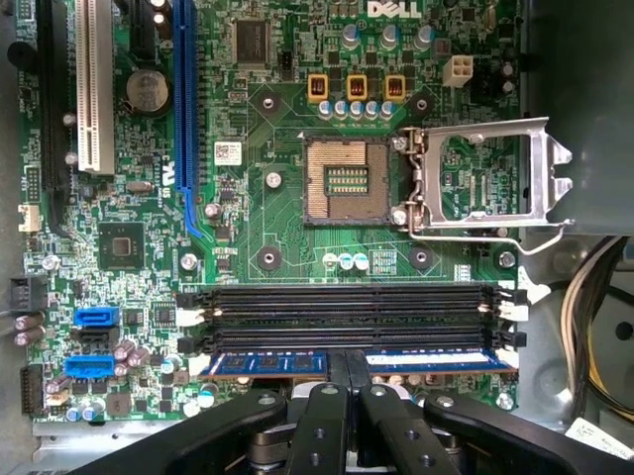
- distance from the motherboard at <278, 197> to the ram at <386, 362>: 4 in
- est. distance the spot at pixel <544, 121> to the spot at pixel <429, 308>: 4 in
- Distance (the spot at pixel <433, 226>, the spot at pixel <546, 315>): 3 in
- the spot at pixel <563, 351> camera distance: 8 in
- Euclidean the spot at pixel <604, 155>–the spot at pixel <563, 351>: 4 in
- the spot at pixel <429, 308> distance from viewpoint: 8 in
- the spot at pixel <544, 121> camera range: 7 in
